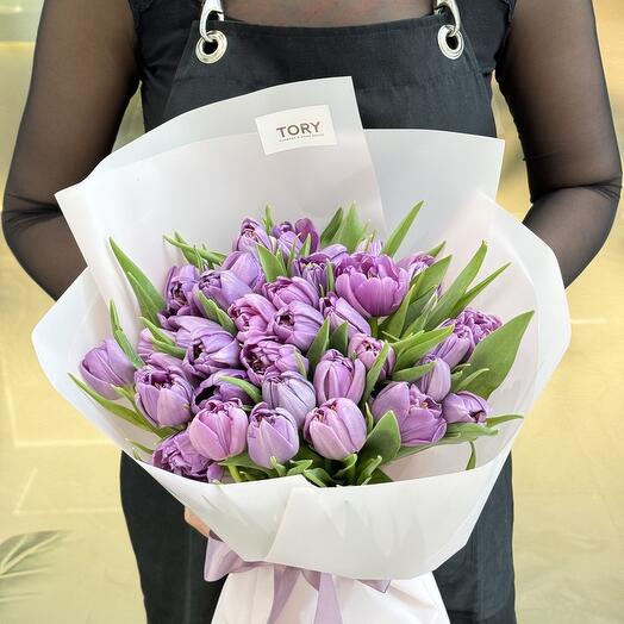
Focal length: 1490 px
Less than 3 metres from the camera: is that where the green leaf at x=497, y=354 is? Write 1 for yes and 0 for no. 1
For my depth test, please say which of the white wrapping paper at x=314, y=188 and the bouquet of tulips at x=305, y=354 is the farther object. white wrapping paper
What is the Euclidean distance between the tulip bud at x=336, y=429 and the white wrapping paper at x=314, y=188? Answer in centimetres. 30.2
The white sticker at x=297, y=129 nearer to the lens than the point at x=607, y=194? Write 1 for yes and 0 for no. 1
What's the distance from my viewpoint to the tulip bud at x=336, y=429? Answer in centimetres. 105.7
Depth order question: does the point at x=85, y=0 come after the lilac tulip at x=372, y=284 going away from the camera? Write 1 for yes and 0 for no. 1
